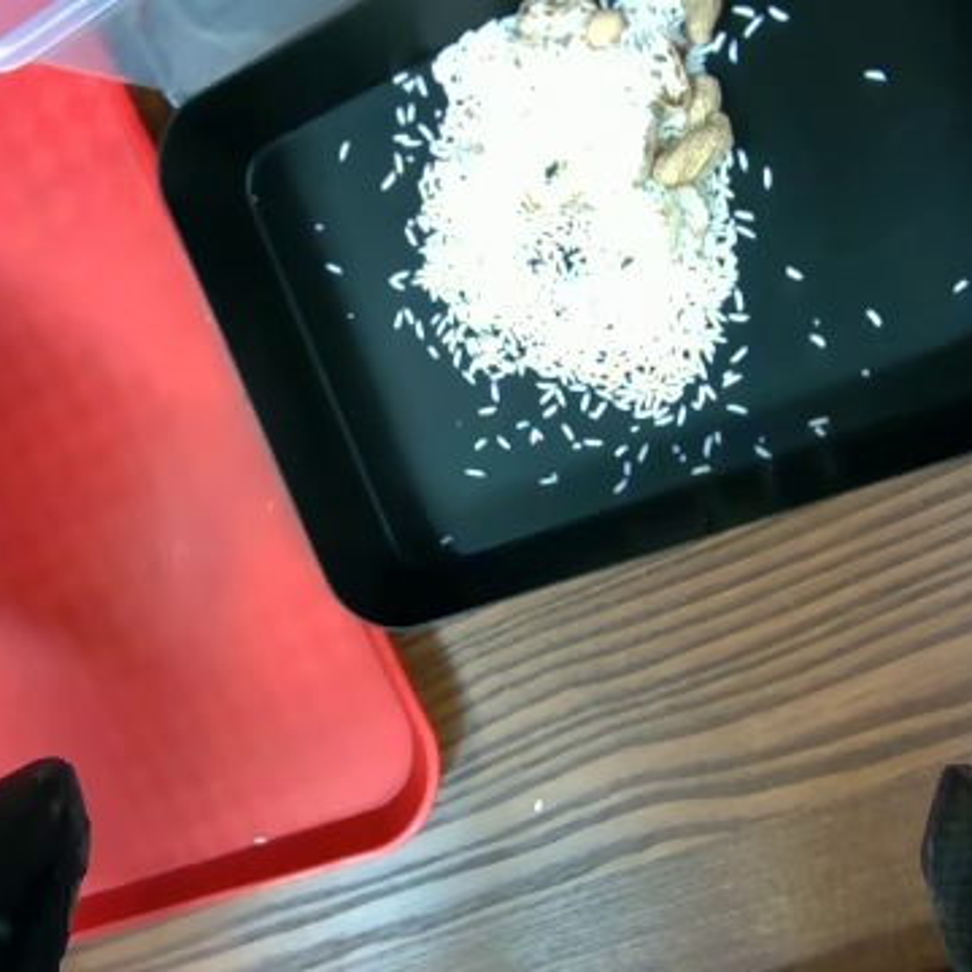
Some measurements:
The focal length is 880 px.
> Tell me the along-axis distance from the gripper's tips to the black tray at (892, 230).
~21.0 centimeters
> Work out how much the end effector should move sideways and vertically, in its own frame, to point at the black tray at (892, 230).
Right: 12.0 centimeters; up: 3.0 centimeters
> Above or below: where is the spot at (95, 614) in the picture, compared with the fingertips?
Above
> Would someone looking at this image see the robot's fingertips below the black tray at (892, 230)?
Yes
